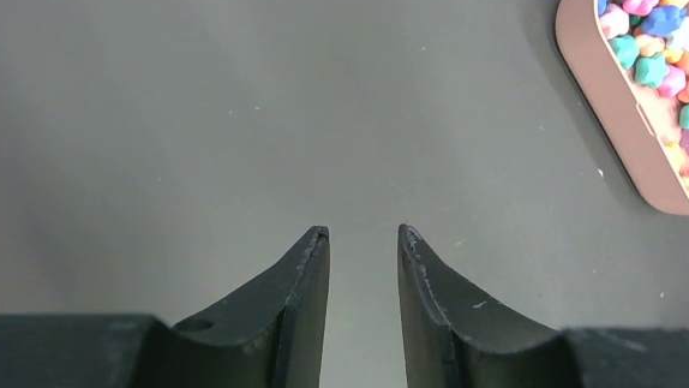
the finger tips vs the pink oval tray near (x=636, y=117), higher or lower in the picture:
Lower.
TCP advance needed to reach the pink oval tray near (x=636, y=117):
140 mm.
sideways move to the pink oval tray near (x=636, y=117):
Right by 174 mm.
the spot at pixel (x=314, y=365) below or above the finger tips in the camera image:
Below.
